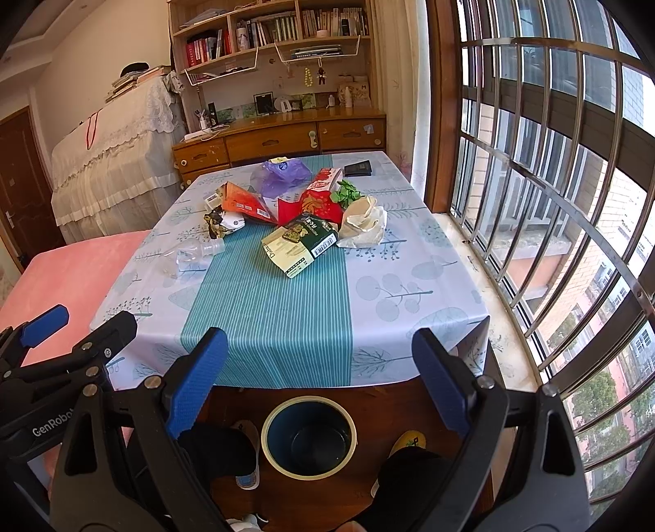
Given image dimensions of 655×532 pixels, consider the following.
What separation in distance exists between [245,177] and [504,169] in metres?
0.87

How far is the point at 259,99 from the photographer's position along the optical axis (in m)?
1.40

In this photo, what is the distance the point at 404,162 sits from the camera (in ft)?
3.05

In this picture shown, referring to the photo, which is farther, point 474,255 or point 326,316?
point 474,255

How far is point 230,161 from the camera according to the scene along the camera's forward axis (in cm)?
125.1

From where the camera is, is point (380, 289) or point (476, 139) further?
point (476, 139)

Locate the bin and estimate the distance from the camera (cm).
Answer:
(309, 438), 69.3 cm

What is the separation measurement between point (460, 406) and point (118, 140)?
6.220 feet

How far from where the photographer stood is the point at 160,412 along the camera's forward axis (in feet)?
0.19

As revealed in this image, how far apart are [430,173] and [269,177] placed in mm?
777

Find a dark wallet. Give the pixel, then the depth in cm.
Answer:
(358, 169), 63.0 cm

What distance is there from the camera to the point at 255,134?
1161mm

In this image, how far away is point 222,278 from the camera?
38.2 centimetres

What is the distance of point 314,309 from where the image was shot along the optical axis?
32.2cm

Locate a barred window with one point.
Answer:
(553, 205)

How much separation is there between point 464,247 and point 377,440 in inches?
31.31

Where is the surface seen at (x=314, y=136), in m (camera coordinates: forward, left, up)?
(1.167, 0.030, 0.613)

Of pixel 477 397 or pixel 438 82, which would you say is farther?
pixel 438 82

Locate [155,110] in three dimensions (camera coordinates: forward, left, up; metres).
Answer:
(1.099, 1.010, 0.900)

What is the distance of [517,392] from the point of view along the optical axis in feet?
0.20
